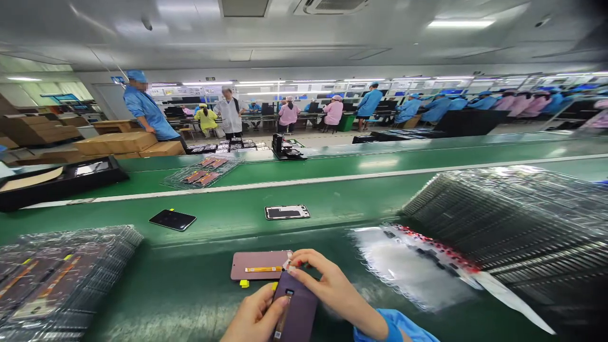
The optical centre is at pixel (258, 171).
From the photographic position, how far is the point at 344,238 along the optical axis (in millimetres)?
451

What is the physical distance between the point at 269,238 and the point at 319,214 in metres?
0.223

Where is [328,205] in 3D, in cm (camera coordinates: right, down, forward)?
(27.9, 17.9, 59.8)

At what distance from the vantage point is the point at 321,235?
46.0 centimetres

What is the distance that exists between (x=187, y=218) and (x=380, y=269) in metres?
0.605

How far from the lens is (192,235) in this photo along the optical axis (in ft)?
1.592

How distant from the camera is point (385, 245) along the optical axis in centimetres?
41.0

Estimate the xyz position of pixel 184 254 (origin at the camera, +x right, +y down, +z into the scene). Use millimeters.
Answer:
(-205, 303, 412)

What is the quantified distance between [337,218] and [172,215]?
61.2 centimetres

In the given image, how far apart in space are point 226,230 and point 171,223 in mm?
212

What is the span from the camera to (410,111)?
4508mm

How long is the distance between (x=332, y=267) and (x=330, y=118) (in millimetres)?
4975

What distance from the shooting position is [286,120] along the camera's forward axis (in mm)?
3733

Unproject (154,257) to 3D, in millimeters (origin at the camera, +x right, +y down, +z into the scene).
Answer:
(-286, 310, 408)

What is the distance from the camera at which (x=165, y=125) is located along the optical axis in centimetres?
225.4

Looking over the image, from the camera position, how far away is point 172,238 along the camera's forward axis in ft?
1.558

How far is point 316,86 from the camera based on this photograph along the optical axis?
3.971 metres

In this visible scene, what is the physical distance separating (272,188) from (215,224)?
1.043 feet
